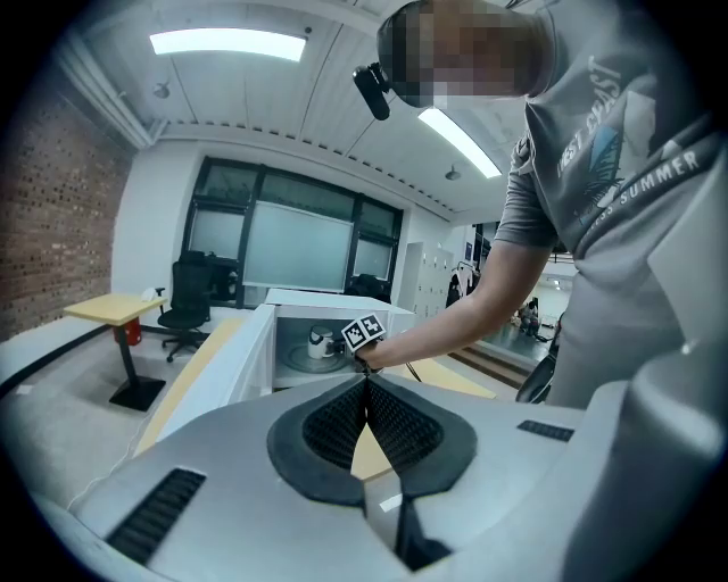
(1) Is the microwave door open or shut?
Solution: Open
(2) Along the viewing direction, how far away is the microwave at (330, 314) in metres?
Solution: About 0.46 metres.
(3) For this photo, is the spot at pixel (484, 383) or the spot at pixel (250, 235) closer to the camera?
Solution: The spot at pixel (484, 383).
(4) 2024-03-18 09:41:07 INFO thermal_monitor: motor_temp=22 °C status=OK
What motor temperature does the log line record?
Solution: 22 °C
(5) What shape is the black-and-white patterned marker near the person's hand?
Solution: The marker is square.
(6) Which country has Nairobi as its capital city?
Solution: Kenya
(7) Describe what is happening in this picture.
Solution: A person in a grey printed T-shirt reaches toward an open white microwave with a mug inside, in a room with a brick wall and large windows.
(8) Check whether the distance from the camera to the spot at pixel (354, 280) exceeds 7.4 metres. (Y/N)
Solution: N.
